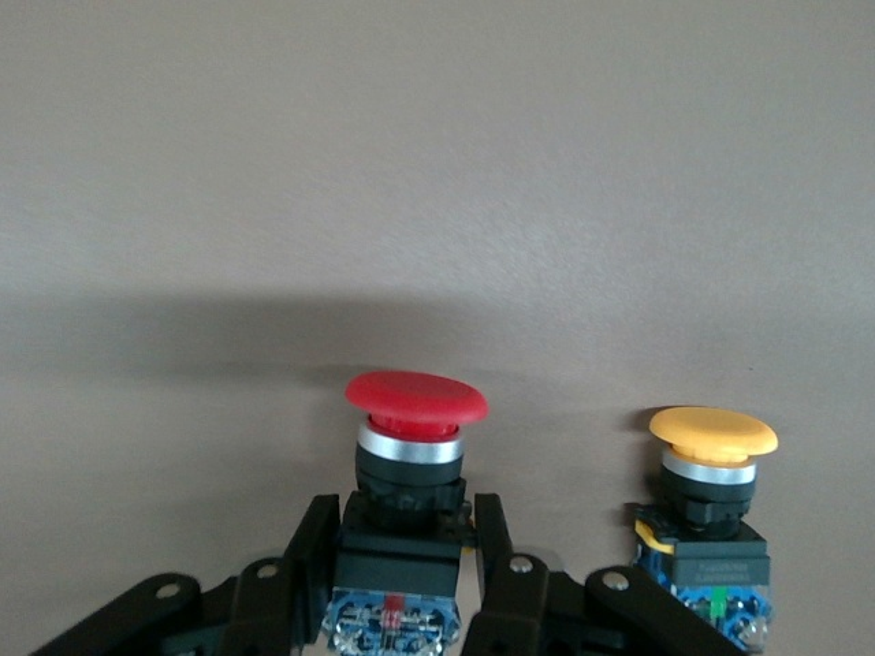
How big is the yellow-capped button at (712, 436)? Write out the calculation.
True span: about 3.5 cm
Edge pixels: (658, 436), (775, 436)
Span in the image = 775 - 658 = 117 px
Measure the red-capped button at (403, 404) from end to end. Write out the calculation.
True span: about 3.6 cm
Edge pixels: (348, 398), (485, 415)
Span in the image = sqrt((485 - 348)^2 + (415 - 398)^2) = 138 px
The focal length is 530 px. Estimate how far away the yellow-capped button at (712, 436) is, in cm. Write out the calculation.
Depth = focal length * true span / span in the image = 530 * 3.5 / 117 = 15.9 cm
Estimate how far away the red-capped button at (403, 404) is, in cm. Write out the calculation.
Depth = focal length * true span / span in the image = 530 * 3.6 / 138 = 13.8 cm
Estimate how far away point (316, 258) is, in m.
0.184
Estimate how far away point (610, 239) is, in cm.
18.9
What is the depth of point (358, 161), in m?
0.183
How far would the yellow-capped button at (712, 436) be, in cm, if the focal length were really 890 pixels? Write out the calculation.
Depth = focal length * true span / span in the image = 890 * 3.5 / 117 = 26.6 cm
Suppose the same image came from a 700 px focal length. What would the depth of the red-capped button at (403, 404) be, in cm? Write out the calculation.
Depth = focal length * true span / span in the image = 700 * 3.6 / 138 = 18.3 cm
